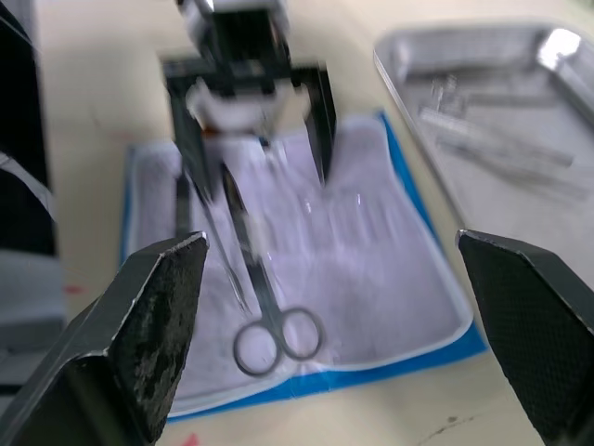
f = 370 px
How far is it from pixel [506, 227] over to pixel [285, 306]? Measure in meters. About 0.156 m.
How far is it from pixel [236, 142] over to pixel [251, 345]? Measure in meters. About 0.133 m.
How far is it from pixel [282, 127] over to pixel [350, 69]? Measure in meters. About 0.094 m.
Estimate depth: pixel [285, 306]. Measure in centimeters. About 18.9 cm.
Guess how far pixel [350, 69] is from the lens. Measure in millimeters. About 304 mm.
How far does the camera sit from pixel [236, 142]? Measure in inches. About 9.7 in.
